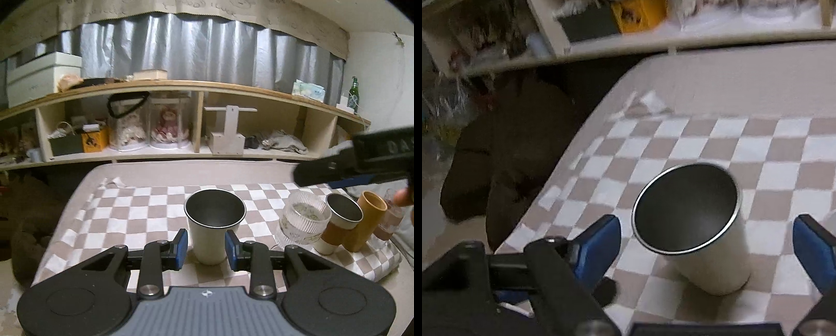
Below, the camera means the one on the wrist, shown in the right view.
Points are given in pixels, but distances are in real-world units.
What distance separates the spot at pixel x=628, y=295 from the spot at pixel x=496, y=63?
roughly 1044 millimeters

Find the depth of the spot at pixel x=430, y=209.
roughly 1202 millimeters

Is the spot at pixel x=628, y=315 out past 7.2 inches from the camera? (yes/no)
yes

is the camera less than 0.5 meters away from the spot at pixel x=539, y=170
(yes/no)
no

